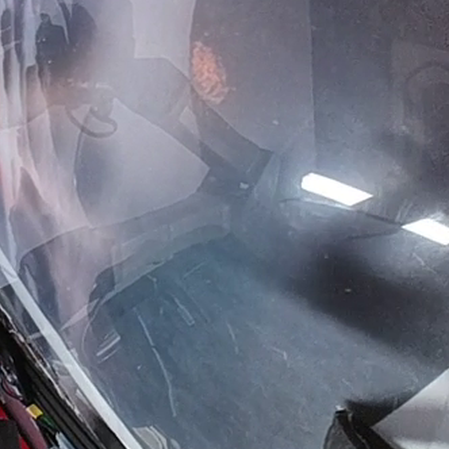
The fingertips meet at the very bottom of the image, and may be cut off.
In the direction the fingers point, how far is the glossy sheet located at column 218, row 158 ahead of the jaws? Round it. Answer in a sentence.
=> The approach-axis offset between the TCP and the glossy sheet located at column 218, row 158 is 0.03 m.
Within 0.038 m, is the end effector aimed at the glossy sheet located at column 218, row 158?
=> No
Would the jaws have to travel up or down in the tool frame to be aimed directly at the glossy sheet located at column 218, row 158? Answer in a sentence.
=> In the gripper's own frame, the vertical direction toward the glossy sheet located at column 218, row 158 is up.
